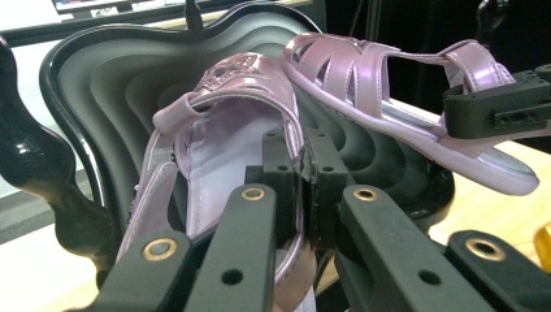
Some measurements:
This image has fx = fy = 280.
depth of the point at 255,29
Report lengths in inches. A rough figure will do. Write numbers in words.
Twelve inches
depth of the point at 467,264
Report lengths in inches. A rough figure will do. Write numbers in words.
Two inches
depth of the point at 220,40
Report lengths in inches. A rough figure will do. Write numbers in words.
Eleven inches
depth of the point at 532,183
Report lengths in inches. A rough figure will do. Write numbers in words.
Six inches
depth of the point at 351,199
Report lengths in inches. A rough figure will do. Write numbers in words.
Three inches
